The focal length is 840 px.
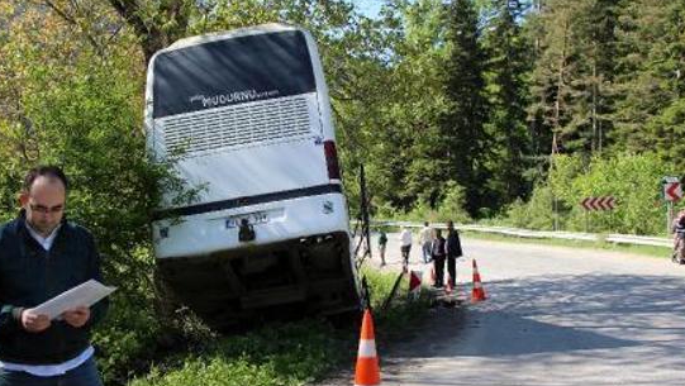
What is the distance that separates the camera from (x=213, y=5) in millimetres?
14785

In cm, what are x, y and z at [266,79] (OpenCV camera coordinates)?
(-92, -138, 1017)

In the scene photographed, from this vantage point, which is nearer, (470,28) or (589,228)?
(589,228)

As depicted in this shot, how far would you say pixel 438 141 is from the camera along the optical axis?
5572 cm

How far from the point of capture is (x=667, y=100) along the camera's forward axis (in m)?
49.0

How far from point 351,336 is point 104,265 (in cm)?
353

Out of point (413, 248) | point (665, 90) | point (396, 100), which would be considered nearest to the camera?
point (396, 100)

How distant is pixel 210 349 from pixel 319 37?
298 inches

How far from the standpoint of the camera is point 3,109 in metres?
18.4

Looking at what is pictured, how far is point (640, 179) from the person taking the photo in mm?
35797

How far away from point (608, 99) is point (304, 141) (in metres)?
52.2

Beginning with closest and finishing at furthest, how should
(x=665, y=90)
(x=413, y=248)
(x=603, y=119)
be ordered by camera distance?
(x=413, y=248), (x=665, y=90), (x=603, y=119)

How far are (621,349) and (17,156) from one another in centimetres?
793

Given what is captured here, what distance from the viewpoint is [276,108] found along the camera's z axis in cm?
1009

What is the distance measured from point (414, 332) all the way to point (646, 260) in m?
14.4

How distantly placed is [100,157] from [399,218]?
51.4m

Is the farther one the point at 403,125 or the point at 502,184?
the point at 502,184

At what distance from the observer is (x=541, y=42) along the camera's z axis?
219ft

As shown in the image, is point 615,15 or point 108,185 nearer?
point 108,185

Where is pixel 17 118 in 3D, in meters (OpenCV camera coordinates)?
(-5.71, -1.31, 14.64)

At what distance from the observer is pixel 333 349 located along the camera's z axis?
10.2 metres

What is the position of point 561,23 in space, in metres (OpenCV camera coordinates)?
(14.93, -11.57, 58.05)

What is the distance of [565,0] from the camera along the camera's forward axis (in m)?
58.6
